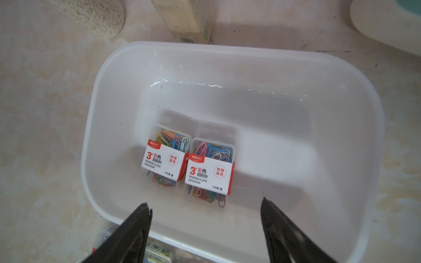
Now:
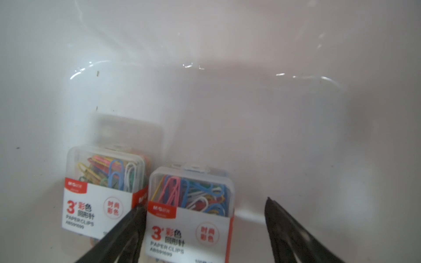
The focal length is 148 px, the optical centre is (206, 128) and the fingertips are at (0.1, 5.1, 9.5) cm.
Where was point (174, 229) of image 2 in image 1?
[202, 168]
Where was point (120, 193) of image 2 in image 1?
[178, 152]
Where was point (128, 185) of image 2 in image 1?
[183, 149]
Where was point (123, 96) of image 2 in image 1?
[176, 99]
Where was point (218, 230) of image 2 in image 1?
[226, 170]
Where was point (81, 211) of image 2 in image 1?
[155, 158]
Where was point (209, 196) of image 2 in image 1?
[222, 153]
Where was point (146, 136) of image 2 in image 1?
[189, 124]
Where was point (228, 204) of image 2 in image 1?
[231, 157]
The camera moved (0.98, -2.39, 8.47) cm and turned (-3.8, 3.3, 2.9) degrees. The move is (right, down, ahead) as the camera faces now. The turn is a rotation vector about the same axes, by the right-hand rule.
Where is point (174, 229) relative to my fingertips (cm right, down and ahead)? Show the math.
In image 1: (202, 168)
Lens distortion: small
Without the rotation = (202, 168) rotated by (3.8, -3.3, -2.9) degrees = (195, 158)
Disparity in y = 158 - 229 = -71 px
Pixels from centre = 158 - 128 = 30 px
Depth = (focal length · move down - pixels from centre · move ahead) / disparity = (148 · (-2.39) - 30 · 8.47) / (-71) = (-353.72 - 254.1) / (-71) = -607.82 / (-71) = 8.6 cm
Right of the camera ≈ -1.8 cm
Down from the camera ≈ 5.5 cm
From the fingertips = (right, down, depth) - fingertips = (-1.8, 5.5, 8.6) - (0.1, 5.1, 9.5) = (-1.9, 0.4, -0.9) cm
Between the fingers? yes
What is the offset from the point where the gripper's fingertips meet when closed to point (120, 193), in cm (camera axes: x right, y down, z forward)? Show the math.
In image 1: (178, 152)
Lens distortion: small
Without the rotation = (178, 152) rotated by (3.8, -3.3, -2.9) degrees = (170, 144)
Disparity in x = 170 - 120 = 50 px
Pixels from centre = 170 - 206 = -36 px
Depth = (focal length · move right - pixels from centre · move ahead) / disparity = (148 · 0.98 - (-36) · 8.47) / 50 = (145.04 - (-304.92)) / 50 = 449.96 / 50 = 9.0 cm
Right of the camera ≈ -5.2 cm
Down from the camera ≈ 3.7 cm
From the fingertips = (right, down, depth) - fingertips = (-5.2, 3.7, 9.0) - (0.1, 5.1, 9.5) = (-5.3, -1.4, -0.5) cm
Between the fingers? no
